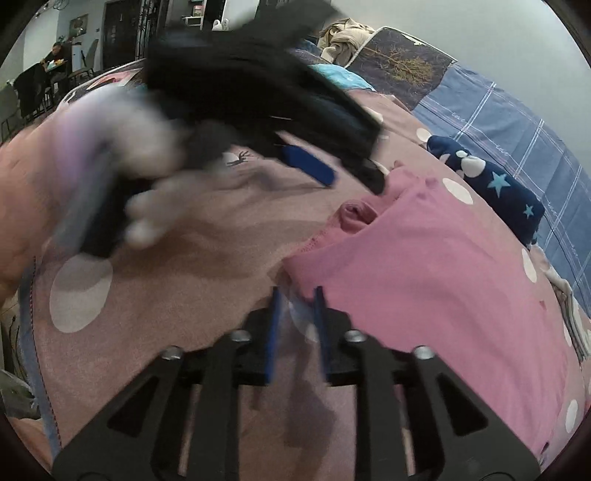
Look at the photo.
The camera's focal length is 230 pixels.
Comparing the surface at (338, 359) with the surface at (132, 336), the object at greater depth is the surface at (132, 336).
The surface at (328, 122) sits 9 cm from the camera.
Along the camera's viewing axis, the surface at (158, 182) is 9 cm out.
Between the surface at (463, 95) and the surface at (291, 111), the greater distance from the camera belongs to the surface at (463, 95).
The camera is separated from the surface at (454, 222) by 23 cm.
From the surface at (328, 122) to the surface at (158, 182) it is 8 cm.
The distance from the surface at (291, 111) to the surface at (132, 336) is 14 cm.
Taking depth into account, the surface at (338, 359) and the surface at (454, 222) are 25 cm apart.
